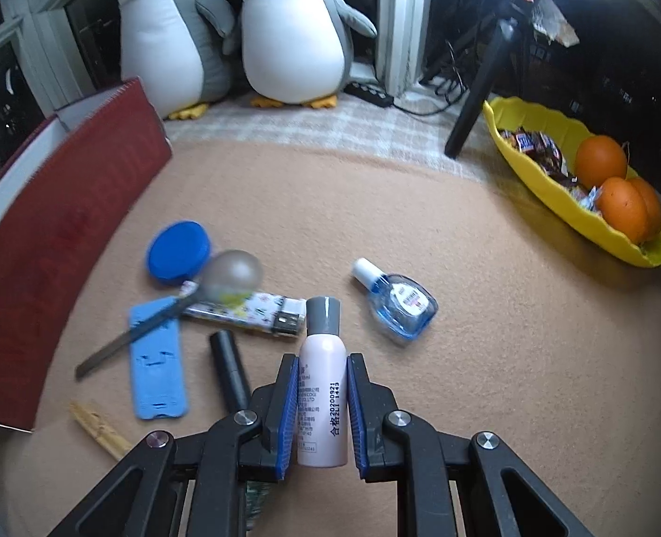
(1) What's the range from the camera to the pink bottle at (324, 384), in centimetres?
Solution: Roughly 10.4 cm.
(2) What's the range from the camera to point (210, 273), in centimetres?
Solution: Roughly 16.8 cm.
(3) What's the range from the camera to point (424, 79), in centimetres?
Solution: Roughly 30.9 cm.
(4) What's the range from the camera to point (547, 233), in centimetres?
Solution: Roughly 20.4 cm.
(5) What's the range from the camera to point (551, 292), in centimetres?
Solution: Roughly 17.5 cm.
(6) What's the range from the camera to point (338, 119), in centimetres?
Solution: Roughly 28.5 cm.
